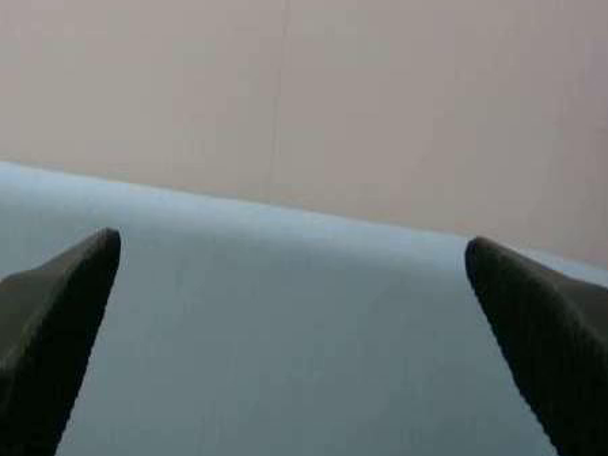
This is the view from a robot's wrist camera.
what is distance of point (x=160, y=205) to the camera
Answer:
37.1 centimeters
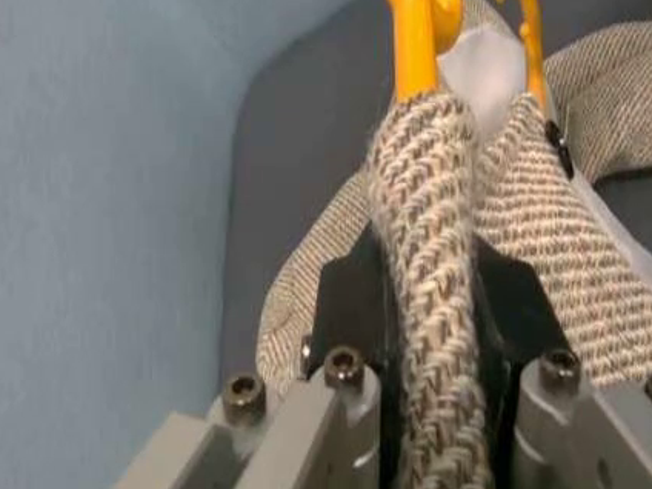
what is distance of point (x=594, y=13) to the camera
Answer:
50.8 centimeters
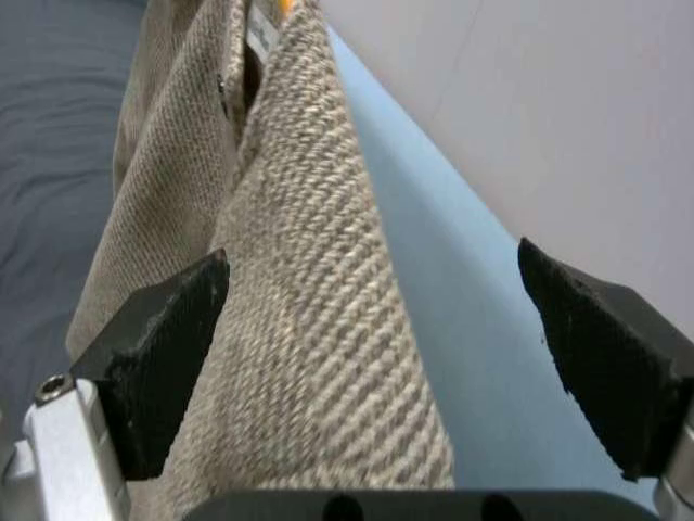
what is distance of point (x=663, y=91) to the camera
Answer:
46.8 centimeters
